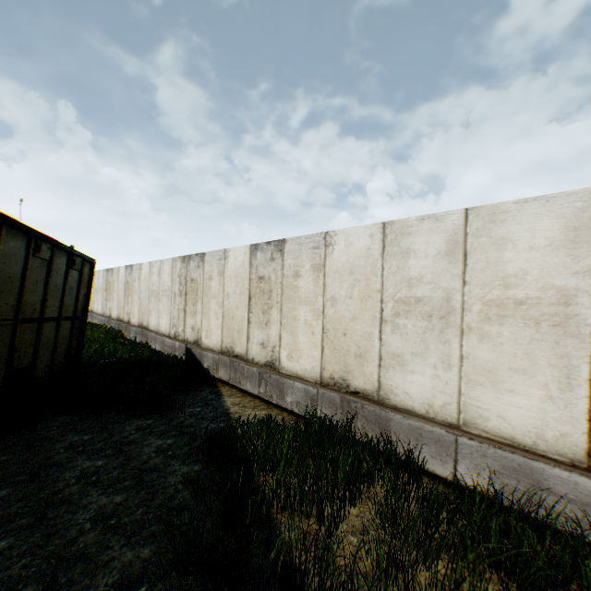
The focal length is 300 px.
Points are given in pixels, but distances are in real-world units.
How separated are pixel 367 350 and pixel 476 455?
197cm

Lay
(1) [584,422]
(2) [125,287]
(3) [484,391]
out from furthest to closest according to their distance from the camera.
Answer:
(2) [125,287] > (3) [484,391] > (1) [584,422]

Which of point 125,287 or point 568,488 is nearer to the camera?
point 568,488

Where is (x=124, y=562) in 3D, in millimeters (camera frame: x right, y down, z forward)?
(-1594, 2488, 2750)

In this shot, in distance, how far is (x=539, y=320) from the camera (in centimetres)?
336

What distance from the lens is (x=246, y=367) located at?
7348 mm

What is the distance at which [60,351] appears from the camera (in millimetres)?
7109

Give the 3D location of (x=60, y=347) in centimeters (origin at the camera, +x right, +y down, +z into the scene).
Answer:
(-564, 125, 709)

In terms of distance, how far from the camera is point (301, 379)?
6020mm

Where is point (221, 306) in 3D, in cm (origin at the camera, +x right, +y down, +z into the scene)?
(-210, 30, 836)

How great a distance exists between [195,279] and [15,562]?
7.51 metres

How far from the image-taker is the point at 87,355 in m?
9.89

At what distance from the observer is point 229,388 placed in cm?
795

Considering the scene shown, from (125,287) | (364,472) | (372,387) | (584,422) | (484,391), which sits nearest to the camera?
(584,422)

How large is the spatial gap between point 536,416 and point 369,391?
2.15 metres

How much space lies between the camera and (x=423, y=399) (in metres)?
4.26

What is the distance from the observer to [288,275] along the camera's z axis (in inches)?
252

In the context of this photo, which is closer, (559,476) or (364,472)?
(559,476)

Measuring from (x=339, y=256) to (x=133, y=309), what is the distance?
12.3 meters

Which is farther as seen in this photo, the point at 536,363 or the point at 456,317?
the point at 456,317

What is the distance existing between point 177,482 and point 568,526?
4.52 meters

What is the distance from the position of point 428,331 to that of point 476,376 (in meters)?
0.79

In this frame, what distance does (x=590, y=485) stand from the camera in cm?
300
